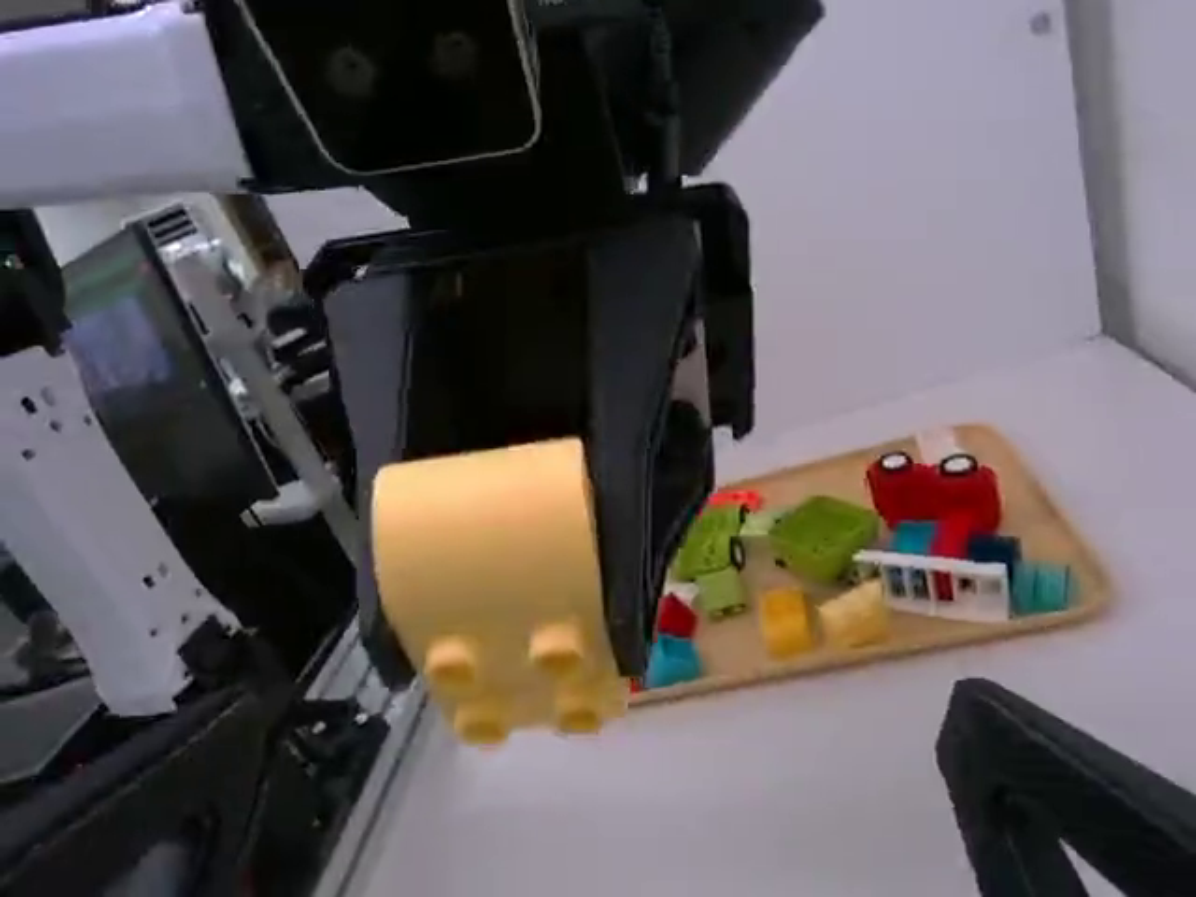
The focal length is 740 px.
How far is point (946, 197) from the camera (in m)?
0.702
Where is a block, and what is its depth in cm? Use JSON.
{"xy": [499, 570], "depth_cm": 10.5}
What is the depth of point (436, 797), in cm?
53.6
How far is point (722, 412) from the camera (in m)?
0.189
